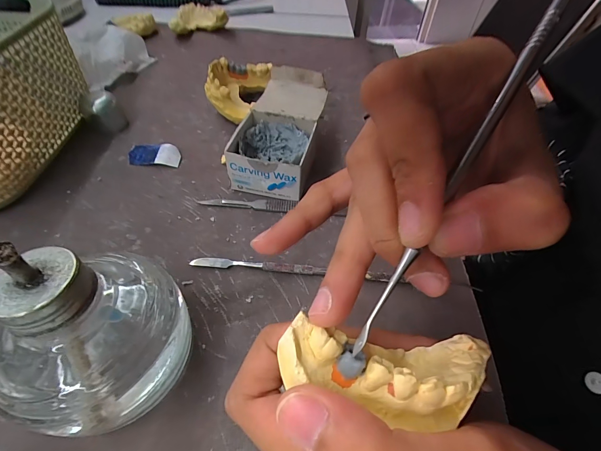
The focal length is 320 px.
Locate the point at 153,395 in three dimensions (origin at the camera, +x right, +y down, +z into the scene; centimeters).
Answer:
(-6.6, 7.6, 14.1)

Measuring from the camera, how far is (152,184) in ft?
0.788

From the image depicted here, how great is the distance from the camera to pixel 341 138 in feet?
0.941

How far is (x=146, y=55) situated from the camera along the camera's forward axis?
1.161 feet

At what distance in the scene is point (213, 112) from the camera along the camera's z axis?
297mm

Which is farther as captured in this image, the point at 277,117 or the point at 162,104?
the point at 162,104

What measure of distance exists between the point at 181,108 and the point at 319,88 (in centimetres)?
13.5

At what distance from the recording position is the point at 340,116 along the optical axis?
0.305 metres

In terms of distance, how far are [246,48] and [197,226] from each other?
0.983 ft

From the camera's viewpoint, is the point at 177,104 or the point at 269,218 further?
the point at 177,104

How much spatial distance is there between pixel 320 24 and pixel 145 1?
0.892 feet

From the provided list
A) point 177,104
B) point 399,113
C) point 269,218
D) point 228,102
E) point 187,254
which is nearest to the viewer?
point 399,113

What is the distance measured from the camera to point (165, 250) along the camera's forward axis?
0.666 ft

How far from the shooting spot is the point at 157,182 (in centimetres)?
24.1

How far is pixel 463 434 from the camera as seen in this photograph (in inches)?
3.35

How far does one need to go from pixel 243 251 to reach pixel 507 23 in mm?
1198

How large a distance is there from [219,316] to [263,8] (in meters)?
0.470

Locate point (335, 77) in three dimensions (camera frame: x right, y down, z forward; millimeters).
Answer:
(39, -165, 353)

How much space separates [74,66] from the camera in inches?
10.14

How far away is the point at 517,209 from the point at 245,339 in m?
0.140

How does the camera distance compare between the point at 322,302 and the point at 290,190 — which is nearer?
the point at 322,302

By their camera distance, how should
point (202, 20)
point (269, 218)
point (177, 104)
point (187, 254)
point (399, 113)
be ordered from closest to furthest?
point (399, 113), point (187, 254), point (269, 218), point (177, 104), point (202, 20)

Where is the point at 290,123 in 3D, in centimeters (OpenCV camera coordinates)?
(-0.8, -7.9, 24.6)
